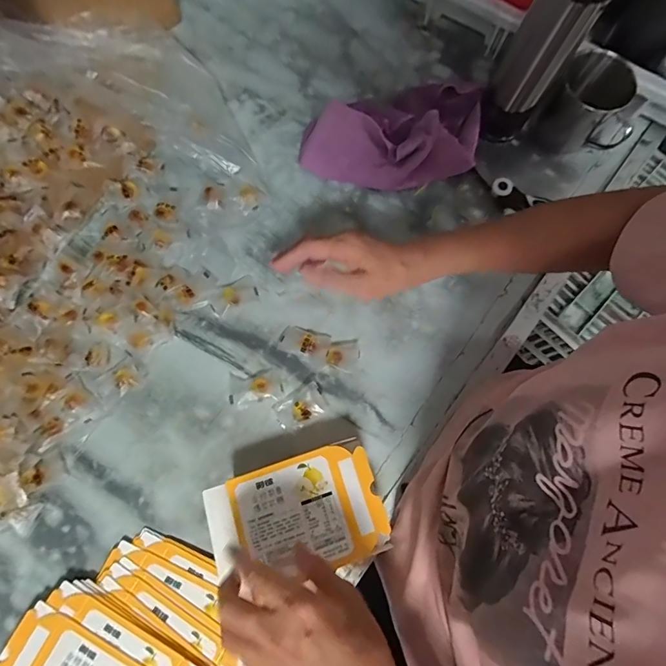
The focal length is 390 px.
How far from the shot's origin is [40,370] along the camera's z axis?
0.405 m

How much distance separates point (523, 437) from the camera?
0.901 feet

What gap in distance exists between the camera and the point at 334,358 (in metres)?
0.429

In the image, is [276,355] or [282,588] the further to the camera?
[276,355]

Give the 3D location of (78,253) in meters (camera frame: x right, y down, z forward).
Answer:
(-0.300, -0.094, 0.457)

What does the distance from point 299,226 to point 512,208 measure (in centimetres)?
27.0

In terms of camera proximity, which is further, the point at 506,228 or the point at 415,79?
the point at 415,79

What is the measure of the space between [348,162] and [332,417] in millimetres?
315

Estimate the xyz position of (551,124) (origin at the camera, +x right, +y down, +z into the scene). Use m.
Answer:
(0.285, -0.272, 0.506)

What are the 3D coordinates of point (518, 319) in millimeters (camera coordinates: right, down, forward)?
(221, -16, 463)

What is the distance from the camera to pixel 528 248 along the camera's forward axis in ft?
1.207

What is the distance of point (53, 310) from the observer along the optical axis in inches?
16.53

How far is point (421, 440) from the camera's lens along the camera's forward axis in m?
0.425

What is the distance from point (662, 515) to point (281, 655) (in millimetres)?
250

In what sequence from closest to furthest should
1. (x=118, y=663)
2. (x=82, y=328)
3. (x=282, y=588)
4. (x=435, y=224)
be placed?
(x=282, y=588) → (x=118, y=663) → (x=82, y=328) → (x=435, y=224)

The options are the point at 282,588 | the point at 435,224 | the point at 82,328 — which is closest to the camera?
the point at 282,588

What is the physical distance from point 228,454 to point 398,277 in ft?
0.848

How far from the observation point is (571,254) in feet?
1.186

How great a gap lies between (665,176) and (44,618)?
121.9 cm

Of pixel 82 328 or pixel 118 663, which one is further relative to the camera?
pixel 82 328

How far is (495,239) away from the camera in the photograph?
0.373 metres

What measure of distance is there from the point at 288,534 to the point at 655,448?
29.4cm

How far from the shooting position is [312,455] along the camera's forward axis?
38.5cm
